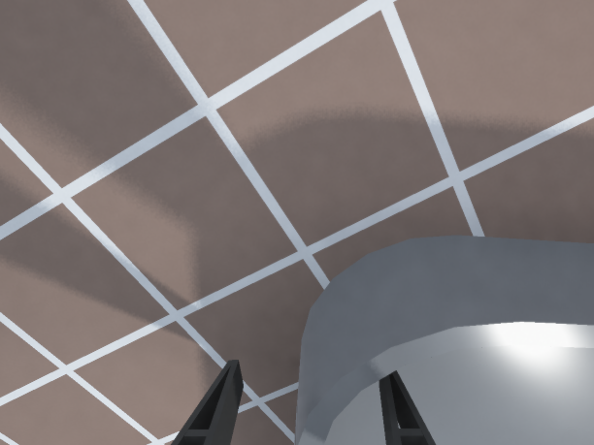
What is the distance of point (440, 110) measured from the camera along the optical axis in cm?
9.2

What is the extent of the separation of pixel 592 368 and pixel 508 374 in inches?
1.28

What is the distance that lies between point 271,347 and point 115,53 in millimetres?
102

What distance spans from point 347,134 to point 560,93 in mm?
57

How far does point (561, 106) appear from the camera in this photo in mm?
90

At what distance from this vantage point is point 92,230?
0.373ft

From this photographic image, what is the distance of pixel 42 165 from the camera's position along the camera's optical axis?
0.10 meters

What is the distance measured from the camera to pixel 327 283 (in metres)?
0.12

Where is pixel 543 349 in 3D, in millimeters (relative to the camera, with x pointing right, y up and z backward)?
(91, -47, -124)

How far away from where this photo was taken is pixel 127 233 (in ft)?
0.37

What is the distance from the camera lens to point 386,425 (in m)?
0.10

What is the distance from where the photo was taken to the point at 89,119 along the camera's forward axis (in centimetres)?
9.9

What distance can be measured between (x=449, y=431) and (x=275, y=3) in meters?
0.17

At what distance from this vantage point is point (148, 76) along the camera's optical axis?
93 mm

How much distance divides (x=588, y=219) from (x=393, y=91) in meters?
0.07

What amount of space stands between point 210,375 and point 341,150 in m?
0.10

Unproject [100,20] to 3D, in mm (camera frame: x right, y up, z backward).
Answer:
(-46, 47, -88)

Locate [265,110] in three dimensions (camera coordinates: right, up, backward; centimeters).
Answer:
(-0.8, 3.0, -9.5)
